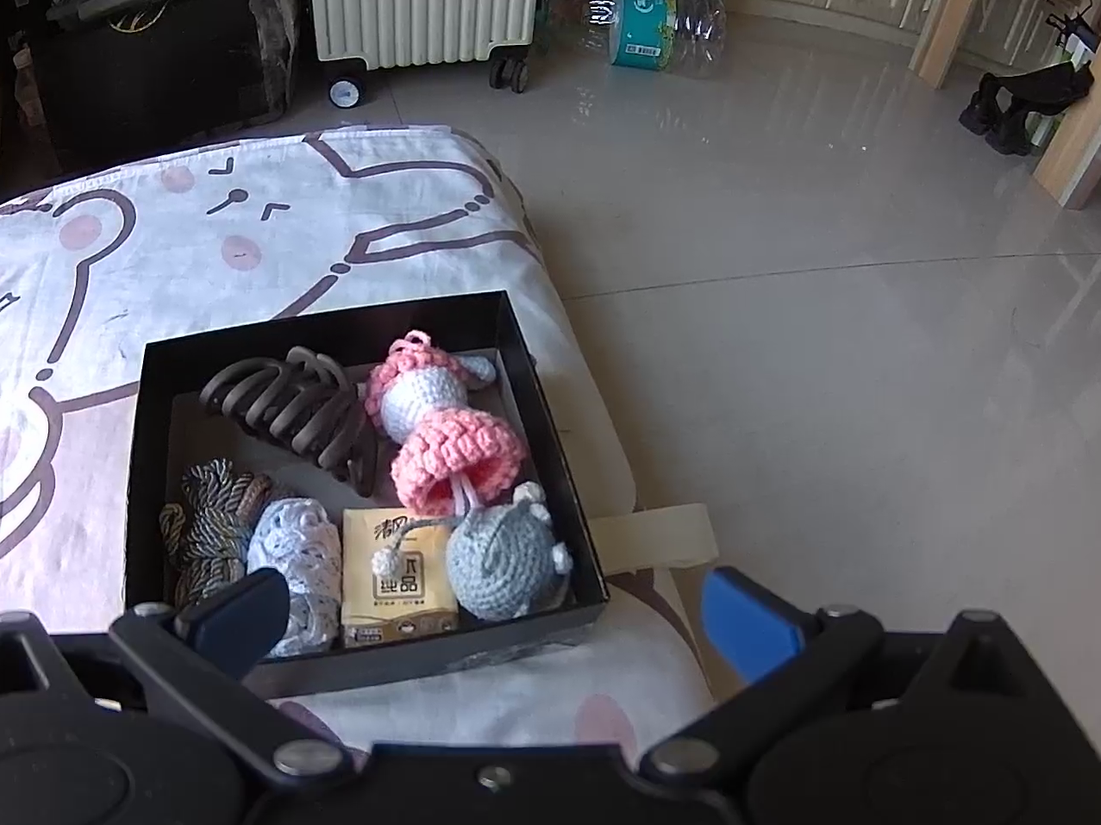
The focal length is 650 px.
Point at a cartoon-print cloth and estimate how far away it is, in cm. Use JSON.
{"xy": [15, 352], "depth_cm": 38.0}
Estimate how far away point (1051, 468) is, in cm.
61.1
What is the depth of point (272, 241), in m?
0.46
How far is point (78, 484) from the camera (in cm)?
32.5
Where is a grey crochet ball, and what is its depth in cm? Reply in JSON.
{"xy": [506, 559], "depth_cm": 26.0}
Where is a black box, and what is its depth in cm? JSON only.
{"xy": [364, 334], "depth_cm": 33.9}
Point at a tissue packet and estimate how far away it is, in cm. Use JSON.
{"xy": [400, 584], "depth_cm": 28.1}
